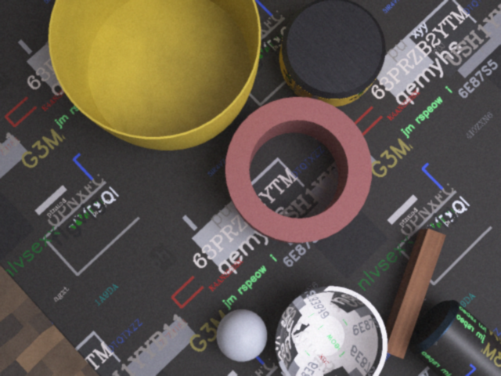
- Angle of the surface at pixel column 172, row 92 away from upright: 90°
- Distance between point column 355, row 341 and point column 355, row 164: 5.6 inches
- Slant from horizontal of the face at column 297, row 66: 1°
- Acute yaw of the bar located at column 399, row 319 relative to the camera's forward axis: 17°
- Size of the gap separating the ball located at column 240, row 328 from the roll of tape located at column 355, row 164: 2.3 inches
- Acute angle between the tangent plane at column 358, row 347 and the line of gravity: 37°
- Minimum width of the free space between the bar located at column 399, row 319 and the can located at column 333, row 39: 4.8 inches
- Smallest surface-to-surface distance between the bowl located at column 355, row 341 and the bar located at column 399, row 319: 0.4 inches
